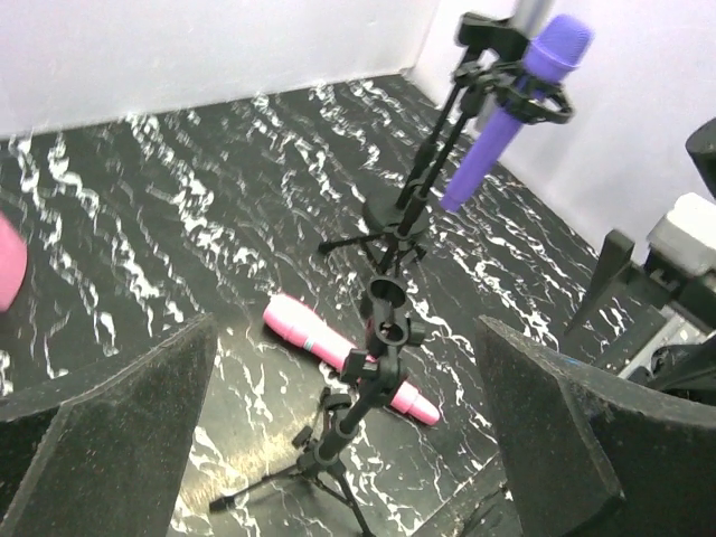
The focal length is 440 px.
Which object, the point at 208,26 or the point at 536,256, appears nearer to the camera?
the point at 208,26

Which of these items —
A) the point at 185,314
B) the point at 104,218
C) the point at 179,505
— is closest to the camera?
the point at 179,505

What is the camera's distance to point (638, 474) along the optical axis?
0.066 meters

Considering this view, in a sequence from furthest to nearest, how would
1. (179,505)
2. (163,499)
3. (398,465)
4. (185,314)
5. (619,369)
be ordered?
(619,369), (185,314), (398,465), (179,505), (163,499)

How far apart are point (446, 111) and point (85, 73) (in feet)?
1.648

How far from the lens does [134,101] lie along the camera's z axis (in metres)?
0.681

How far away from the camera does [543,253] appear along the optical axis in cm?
75.4

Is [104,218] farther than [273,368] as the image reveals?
Yes

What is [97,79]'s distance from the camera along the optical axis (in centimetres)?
62.6

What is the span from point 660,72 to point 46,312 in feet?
2.935

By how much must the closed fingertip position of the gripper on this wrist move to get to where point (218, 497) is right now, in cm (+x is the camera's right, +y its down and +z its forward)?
(-12.4, 19.7, 26.7)

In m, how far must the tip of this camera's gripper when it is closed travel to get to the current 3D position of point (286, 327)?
0.366

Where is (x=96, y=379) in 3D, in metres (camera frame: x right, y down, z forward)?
(-0.051, 0.022, 0.087)

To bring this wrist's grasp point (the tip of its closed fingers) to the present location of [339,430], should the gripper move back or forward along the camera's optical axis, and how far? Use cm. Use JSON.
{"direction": "forward", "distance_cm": 17.1}

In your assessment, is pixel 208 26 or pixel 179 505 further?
pixel 208 26

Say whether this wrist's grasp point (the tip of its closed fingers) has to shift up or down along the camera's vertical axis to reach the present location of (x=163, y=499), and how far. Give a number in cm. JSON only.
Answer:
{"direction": "down", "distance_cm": 3.9}

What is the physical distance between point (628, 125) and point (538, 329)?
376 mm

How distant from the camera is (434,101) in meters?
1.000

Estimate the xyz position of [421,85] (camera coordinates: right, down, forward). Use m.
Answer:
(0.166, -0.434, 1.016)

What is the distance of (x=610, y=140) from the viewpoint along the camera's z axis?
0.742 metres

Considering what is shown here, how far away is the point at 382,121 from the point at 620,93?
1.344 ft

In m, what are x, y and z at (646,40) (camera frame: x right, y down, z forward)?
(0.450, -0.351, 0.657)

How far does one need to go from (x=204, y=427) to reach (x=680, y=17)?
830 millimetres

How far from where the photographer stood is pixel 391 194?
2.373 feet

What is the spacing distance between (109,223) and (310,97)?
461 mm

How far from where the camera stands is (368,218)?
27.06 inches

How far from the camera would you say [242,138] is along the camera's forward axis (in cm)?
72.8
